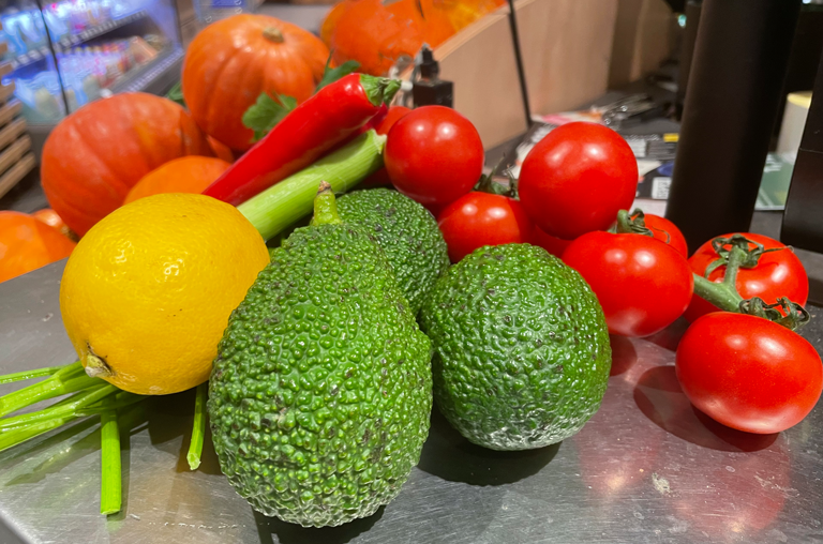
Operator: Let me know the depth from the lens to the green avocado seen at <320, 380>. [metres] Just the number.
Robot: 0.213
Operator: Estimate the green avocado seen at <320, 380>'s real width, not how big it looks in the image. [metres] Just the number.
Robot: 0.067
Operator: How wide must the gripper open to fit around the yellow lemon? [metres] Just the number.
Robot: 0.059
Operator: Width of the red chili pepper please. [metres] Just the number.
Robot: 0.025
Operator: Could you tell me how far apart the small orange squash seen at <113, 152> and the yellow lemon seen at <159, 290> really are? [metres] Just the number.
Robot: 0.245
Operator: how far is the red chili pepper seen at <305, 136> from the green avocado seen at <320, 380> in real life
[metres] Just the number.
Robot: 0.156
